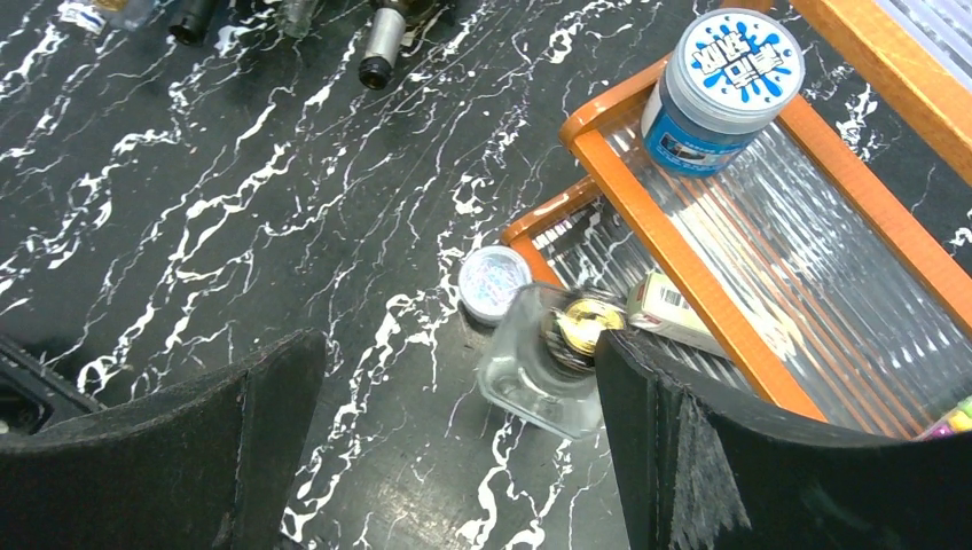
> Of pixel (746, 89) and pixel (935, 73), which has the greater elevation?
It's pixel (935, 73).
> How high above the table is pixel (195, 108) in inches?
It's 0 inches up.
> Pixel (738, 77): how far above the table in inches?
Its height is 9 inches.
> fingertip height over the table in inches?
The drop is 11 inches.
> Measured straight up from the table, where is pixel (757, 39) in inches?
Its height is 9 inches.
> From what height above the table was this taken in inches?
It's 17 inches up.
